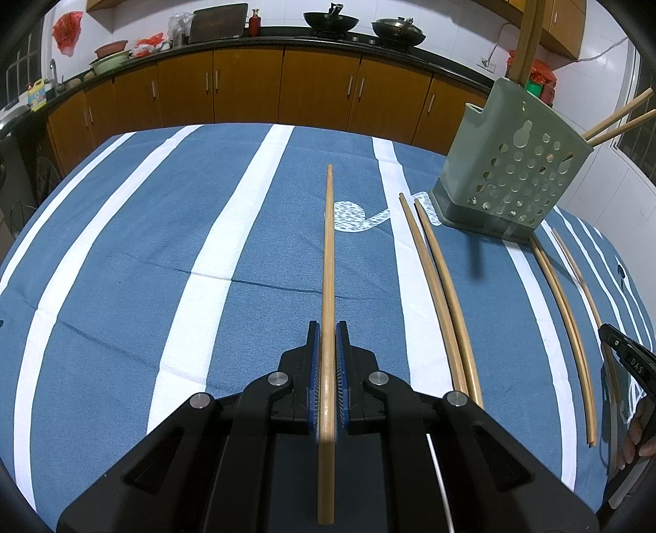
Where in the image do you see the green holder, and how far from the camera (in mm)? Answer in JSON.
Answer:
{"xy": [509, 163], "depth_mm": 158}

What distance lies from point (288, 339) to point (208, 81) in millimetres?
1491

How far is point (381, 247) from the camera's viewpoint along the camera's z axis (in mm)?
183

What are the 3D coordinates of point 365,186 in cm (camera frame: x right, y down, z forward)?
(3.6, -7.5, 23.1)

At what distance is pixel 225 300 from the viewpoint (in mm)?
137

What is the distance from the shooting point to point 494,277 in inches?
7.20

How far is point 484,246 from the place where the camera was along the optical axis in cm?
20.7

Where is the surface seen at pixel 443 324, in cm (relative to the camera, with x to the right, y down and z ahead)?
(7.4, 3.7, 14.6)

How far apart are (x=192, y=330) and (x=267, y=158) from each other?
188 millimetres

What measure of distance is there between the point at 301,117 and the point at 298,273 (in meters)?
1.33

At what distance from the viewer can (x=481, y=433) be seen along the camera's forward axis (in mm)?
47

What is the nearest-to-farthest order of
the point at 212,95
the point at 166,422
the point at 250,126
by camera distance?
the point at 166,422
the point at 250,126
the point at 212,95

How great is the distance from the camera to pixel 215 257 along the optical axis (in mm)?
154

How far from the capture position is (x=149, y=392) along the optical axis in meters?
0.09

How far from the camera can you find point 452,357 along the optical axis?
5.15 inches

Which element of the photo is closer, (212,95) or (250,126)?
(250,126)

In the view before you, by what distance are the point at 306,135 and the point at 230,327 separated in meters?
0.26
